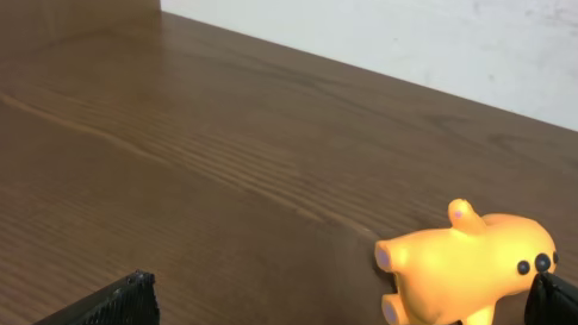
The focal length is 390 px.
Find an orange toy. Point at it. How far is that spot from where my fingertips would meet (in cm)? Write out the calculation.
Where the fingertips would meet: pixel (332, 294), depth ≈ 9.5 cm
Orange toy: pixel (465, 264), depth ≈ 24.6 cm
Ahead = object depth − fingertip depth = 24.6 − 9.5 = 15.1 cm
Right of the fingertips ≈ 8.3 cm
Down from the fingertips ≈ 3.4 cm
Total distance = √(ahead² + right² + down²) = √(15.1² + 8.3² + 3.4²) = 17.6 cm
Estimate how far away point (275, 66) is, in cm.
58.9
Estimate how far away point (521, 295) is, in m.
0.312
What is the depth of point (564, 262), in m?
0.350
